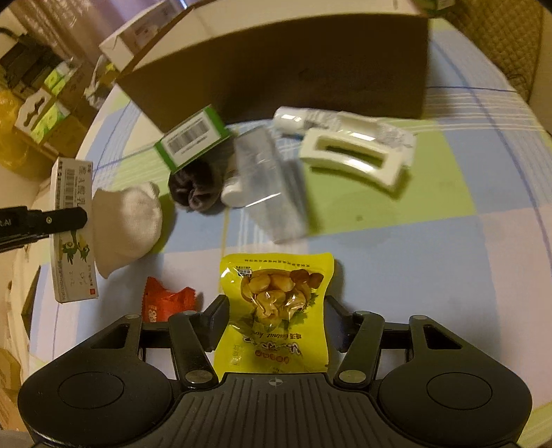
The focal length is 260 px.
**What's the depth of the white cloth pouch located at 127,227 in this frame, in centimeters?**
About 23 cm.

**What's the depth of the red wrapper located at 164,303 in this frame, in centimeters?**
About 20 cm.

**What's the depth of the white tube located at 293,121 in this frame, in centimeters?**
About 25 cm.

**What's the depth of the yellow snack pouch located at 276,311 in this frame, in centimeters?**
About 14 cm.

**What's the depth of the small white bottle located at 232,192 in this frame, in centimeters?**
About 23 cm.

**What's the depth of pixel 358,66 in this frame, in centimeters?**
About 19 cm.

